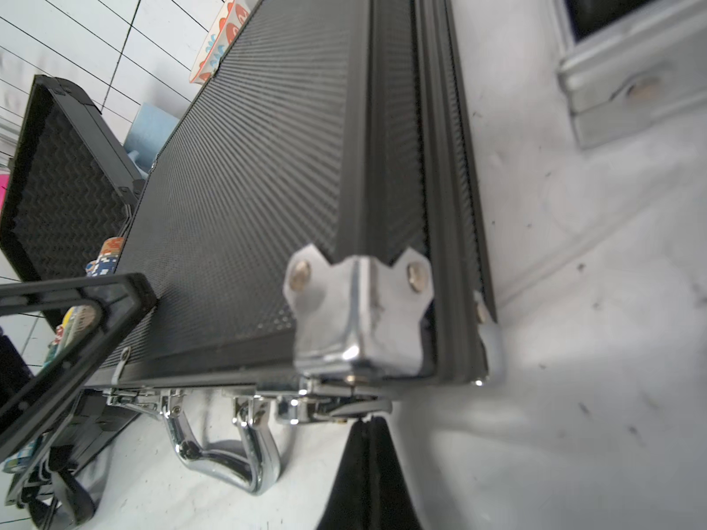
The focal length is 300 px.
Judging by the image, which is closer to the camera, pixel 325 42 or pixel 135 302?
pixel 325 42

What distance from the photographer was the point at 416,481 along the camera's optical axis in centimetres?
6.7

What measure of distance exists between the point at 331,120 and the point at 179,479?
0.779ft

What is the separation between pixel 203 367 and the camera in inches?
3.69

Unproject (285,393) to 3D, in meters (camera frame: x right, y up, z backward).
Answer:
(-0.020, -0.036, -0.091)

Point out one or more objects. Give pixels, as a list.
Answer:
- chrome latch (338, 409)

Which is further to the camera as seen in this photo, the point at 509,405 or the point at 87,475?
the point at 87,475

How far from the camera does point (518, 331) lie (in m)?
0.086

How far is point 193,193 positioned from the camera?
0.542 feet

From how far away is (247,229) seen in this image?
99mm

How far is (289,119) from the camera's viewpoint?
0.101 metres

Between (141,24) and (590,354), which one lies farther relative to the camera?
(141,24)

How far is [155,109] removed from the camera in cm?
47.7

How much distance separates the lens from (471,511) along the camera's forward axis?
0.081 meters

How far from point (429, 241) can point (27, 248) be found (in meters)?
0.723

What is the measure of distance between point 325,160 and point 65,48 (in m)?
0.646

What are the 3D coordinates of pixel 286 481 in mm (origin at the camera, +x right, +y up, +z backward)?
(-29, -90, -136)

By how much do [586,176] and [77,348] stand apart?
0.198 metres
